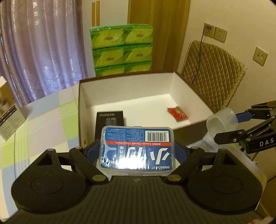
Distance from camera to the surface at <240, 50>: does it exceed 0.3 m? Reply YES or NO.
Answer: YES.
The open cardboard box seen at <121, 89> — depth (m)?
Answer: 0.442 m.
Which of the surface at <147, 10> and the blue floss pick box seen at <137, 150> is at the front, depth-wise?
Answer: The blue floss pick box seen at <137, 150>.
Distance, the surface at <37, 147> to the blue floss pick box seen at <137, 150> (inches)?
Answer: 14.8 in.
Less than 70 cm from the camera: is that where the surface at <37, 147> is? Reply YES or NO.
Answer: YES.
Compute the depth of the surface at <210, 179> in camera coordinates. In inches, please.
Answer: 2.1 in.
